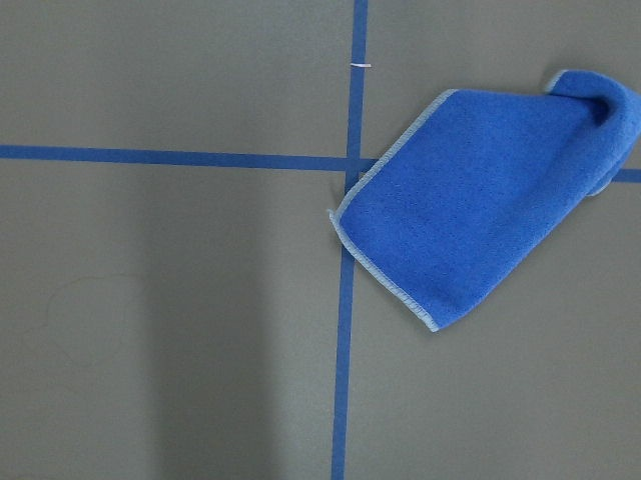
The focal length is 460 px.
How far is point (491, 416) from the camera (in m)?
0.357
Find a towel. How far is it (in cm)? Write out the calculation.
Pixel: (480, 210)
Opposite edges: (374, 277), (596, 73)
Size in pixels = sqrt((596 - 374)**2 + (277 - 73)**2) = 301 px
True size ~ 20.3 cm
Depth = focal length * true size / size in pixels = 460 * 20.3 / 301 = 31.0 cm
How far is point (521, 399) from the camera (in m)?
0.356
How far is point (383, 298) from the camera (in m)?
0.354
